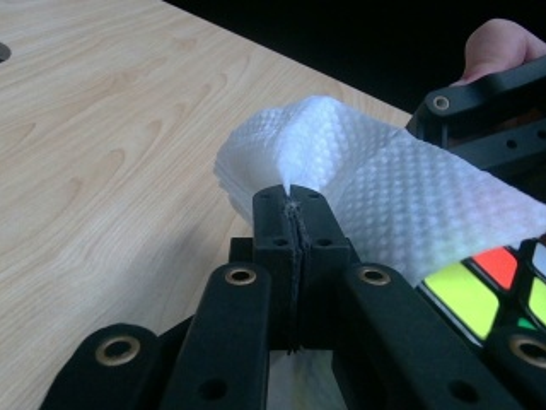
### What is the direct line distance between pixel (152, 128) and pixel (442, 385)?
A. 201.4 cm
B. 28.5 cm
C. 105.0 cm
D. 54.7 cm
B

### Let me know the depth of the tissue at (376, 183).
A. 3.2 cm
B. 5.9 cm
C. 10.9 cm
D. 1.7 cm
C

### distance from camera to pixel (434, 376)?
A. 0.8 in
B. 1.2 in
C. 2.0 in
C

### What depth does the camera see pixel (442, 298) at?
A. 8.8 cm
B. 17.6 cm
A

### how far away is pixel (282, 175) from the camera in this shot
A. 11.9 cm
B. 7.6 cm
A

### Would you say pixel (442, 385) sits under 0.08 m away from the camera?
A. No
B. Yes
B

